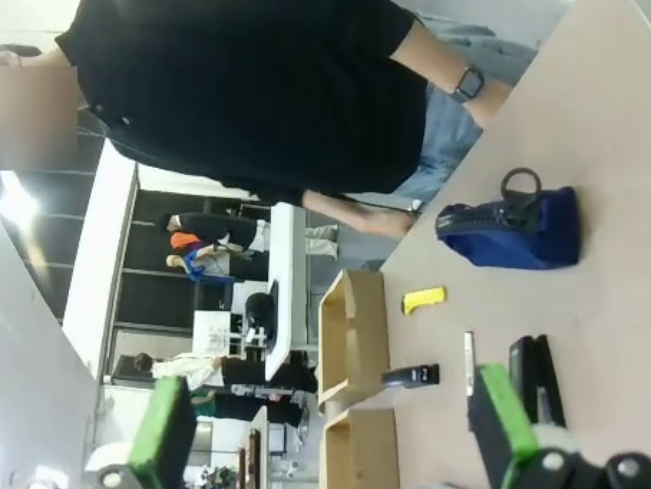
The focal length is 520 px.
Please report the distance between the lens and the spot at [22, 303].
About 358.6cm
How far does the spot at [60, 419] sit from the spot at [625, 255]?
About 538.8cm
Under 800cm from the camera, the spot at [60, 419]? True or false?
True
